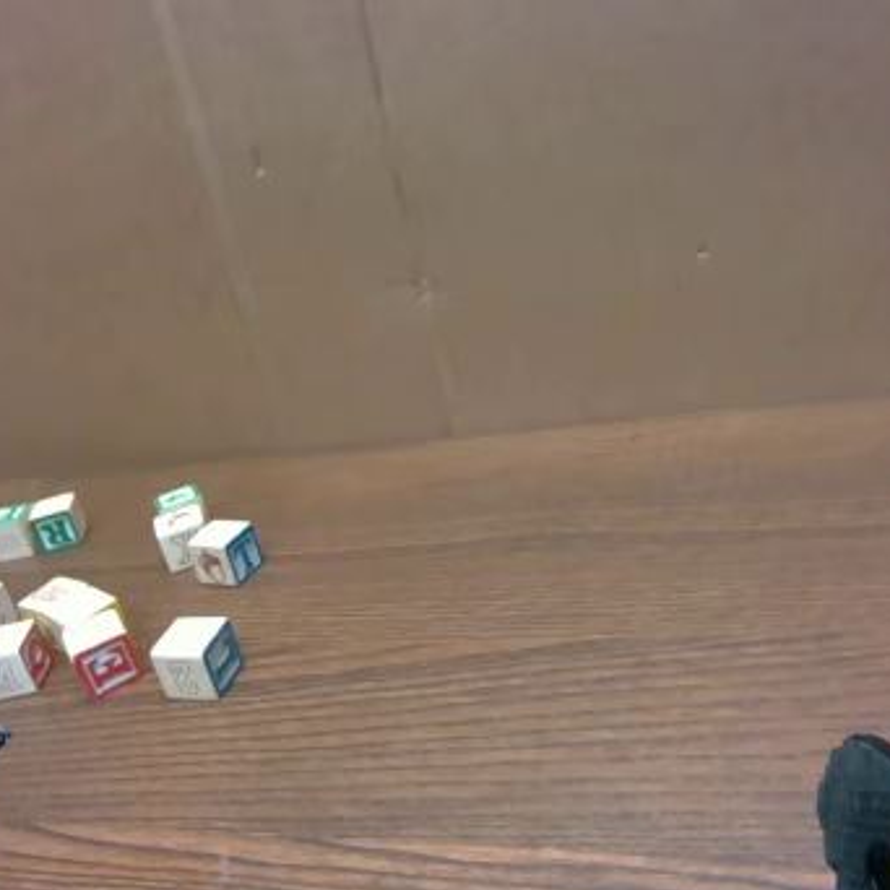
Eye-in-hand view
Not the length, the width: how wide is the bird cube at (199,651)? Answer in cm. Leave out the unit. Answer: 4.4
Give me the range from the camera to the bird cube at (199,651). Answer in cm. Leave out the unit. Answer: 41.6
